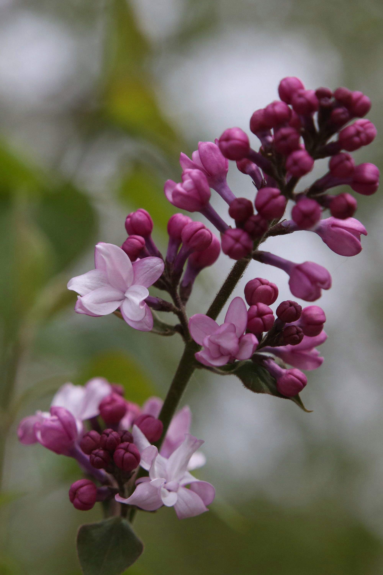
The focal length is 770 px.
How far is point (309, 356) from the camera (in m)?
0.194
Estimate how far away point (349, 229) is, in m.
0.184
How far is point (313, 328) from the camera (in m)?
0.186
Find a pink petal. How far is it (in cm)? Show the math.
Position in the image: (114, 265)
Endpoints: (99, 243), (128, 286)
Apparent span = sqrt((128 - 99)^2 + (286 - 243)^2) = 52 px
Physical span ≈ 1.2 cm
Distance = focal length * physical span / apparent span = 770 * 1.2 / 52 = 17.8 cm
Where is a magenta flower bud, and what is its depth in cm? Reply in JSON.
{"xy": [357, 135], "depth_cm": 17.0}
